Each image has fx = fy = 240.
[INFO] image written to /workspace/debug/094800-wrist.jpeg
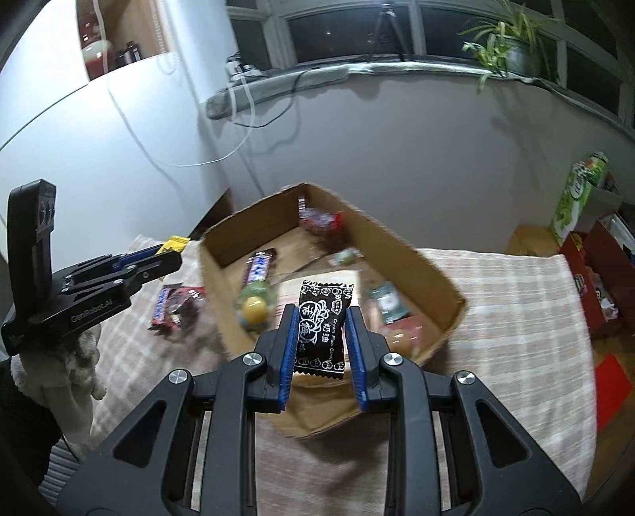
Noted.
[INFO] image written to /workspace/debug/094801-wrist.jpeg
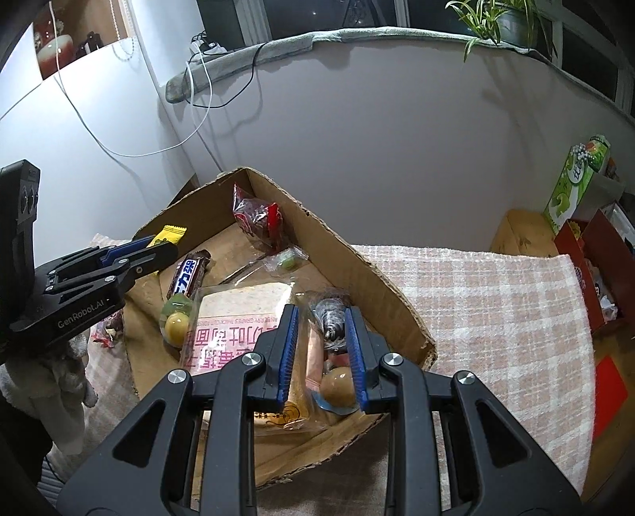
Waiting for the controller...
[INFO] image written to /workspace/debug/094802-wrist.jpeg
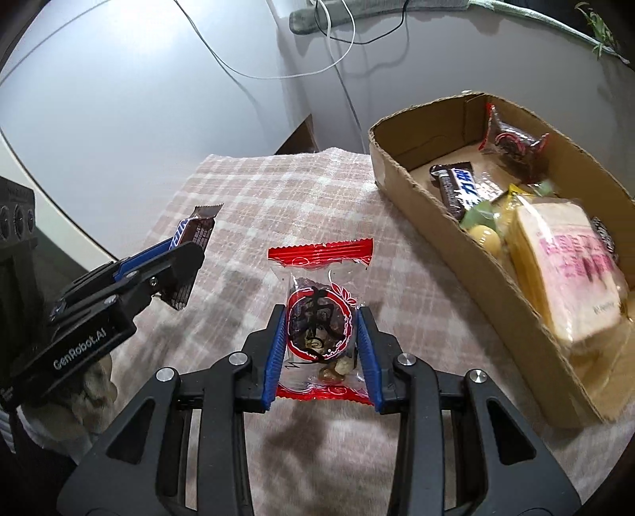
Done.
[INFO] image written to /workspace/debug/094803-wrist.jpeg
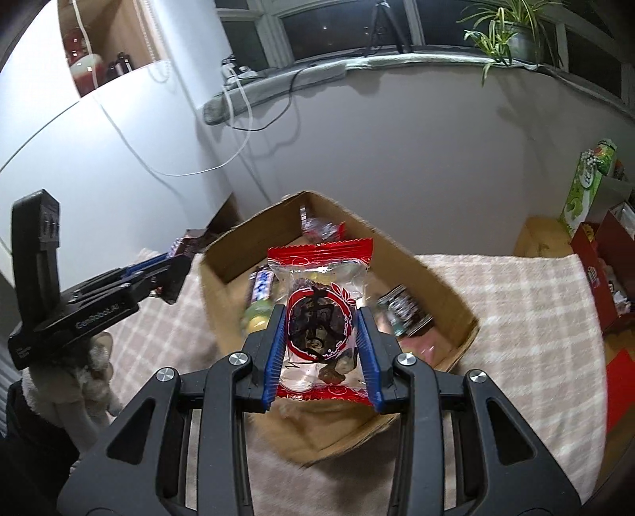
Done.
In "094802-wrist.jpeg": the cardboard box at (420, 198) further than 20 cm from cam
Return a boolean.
False
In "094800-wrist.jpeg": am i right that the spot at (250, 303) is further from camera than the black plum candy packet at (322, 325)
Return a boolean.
True
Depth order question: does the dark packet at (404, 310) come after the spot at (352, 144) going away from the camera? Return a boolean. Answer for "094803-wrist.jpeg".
False
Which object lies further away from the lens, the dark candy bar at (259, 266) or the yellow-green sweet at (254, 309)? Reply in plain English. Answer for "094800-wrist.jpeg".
Of the dark candy bar at (259, 266) and the yellow-green sweet at (254, 309), the one farther from the camera is the dark candy bar.
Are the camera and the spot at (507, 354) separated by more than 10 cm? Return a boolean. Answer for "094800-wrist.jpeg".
True
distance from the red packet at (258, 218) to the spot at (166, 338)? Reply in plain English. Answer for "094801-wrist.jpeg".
Measured point to point, the red packet at (258, 218) and the spot at (166, 338) are 13.9 cm apart.
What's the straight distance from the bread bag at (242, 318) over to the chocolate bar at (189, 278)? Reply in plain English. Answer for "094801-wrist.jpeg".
Taking depth into account, the bread bag at (242, 318) and the chocolate bar at (189, 278) are 8.9 cm apart.
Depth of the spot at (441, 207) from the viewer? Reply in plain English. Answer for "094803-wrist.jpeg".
The spot at (441, 207) lies at roughly 62.5 cm from the camera.
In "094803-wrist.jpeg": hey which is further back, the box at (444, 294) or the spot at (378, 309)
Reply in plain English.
Depth comparison of the box at (444, 294) and the spot at (378, 309): the farther is the spot at (378, 309).
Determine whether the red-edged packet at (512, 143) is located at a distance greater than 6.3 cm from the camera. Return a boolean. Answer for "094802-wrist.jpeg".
True
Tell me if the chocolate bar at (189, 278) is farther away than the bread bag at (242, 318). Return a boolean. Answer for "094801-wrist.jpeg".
True
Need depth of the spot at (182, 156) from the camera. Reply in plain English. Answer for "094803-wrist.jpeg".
Measured from the camera, the spot at (182, 156) is 57.2 cm away.
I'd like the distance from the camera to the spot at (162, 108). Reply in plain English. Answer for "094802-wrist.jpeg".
The distance between the lens and the spot at (162, 108) is 28.9 cm.
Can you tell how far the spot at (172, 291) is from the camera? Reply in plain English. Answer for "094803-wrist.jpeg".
Measured from the camera, the spot at (172, 291) is 18.4 cm away.
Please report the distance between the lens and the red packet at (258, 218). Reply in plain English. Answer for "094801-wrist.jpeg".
In camera coordinates, the red packet at (258, 218) has a depth of 21.3 cm.
